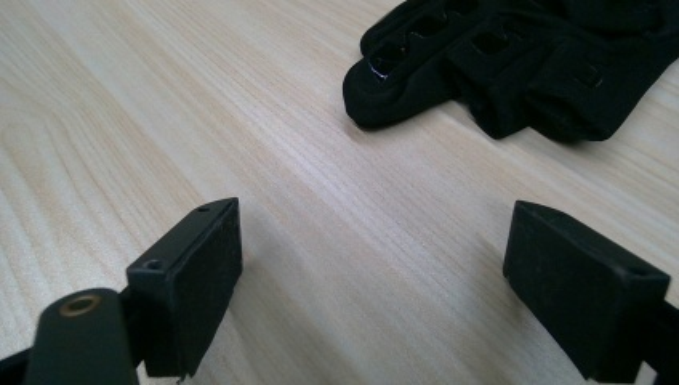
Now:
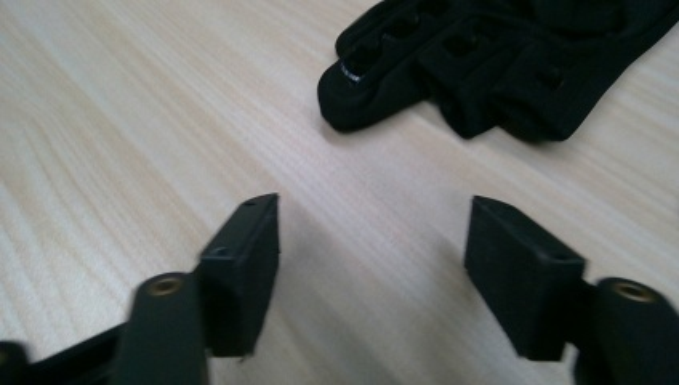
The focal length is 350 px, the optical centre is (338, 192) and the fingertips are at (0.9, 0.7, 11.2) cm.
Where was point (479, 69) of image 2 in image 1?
[511, 67]
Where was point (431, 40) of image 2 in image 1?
[460, 38]
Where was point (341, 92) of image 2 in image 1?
[368, 88]
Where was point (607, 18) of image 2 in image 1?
[644, 17]
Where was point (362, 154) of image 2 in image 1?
[389, 153]
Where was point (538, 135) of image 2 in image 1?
[576, 135]
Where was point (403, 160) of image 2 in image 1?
[432, 159]
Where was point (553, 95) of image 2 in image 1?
[591, 93]
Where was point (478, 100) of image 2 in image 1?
[510, 98]
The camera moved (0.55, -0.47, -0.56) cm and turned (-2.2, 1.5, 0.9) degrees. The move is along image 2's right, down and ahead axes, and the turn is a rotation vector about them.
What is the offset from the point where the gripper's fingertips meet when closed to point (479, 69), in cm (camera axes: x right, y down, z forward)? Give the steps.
In image 1: (511, 67)
Lens distortion: small
With the camera's turn undone = (511, 67) rotated by (2.2, -1.5, -0.9) degrees = (500, 51)
Disparity in x = 500 - 479 = 21 px
Pixels from centre = 500 - 338 = 162 px
Depth = (focal length × move right - pixels from centre × move ahead) / disparity = (350 × 0.55 - 162 × (-0.56)) / 21 = (192.5 - (-90.72)) / 21 = 283.22 / 21 = 13.5 cm
Right of the camera = (x - centre x) × depth / focal length = (479 - 338) × 13.5 / 350 = 5.4 cm
Down from the camera = (y - centre y) × depth / focal length = (69 - 192) × 13.5 / 350 = -4.7 cm
Offset = (right, down, depth) - fingertips = (5.4, -4.7, 13.5) - (0.9, 0.7, 11.2) = (4.5, -5.4, 2.3) cm
Would closing now pinch that exact spot? no
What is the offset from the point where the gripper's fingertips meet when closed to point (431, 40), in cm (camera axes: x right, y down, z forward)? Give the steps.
In image 1: (460, 38)
Lens distortion: small
With the camera's turn undone = (460, 38) rotated by (2.2, -1.5, -0.9) degrees = (449, 21)
Disparity in y = 21 - 40 = -19 px
Pixels from centre = 21 - 192 = -171 px
Depth = (focal length × move down - pixels from centre × move ahead) / disparity = (350 × (-0.47) - (-171) × (-0.56)) / (-19) = (-164.5 - 95.76) / (-19) = -260.26 / (-19) = 13.7 cm
Right of the camera = (x - centre x) × depth / focal length = (431 - 338) × 13.7 / 350 = 3.6 cm
Down from the camera = (y - centre y) × depth / focal length = (40 - 192) × 13.7 / 350 = -5.9 cm
Offset = (right, down, depth) - fingertips = (3.6, -5.9, 13.7) - (0.9, 0.7, 11.2) = (2.7, -6.6, 2.5) cm
Would closing now pinch that exact spot? no
